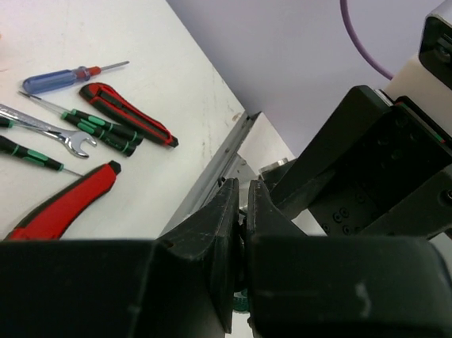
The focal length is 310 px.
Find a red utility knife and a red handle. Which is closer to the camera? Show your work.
Red utility knife: pixel (127, 114), depth ≈ 44.1 cm
Red handle: pixel (67, 203), depth ≈ 32.8 cm
Compare the depths: 32.8 < 44.1
Closer to the camera: red handle
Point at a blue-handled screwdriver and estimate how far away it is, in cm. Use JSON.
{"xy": [59, 78], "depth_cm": 37.8}
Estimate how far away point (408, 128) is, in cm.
15.1
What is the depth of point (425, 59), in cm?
14.9
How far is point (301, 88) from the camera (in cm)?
73.0
